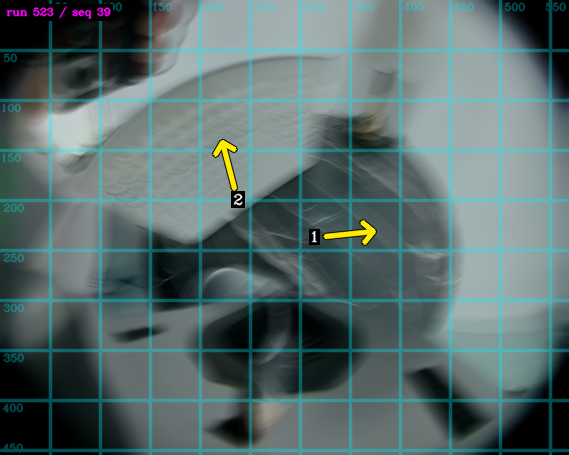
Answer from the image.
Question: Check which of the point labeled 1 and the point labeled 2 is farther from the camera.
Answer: The point labeled 1

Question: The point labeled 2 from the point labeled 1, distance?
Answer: Approximately 272mm

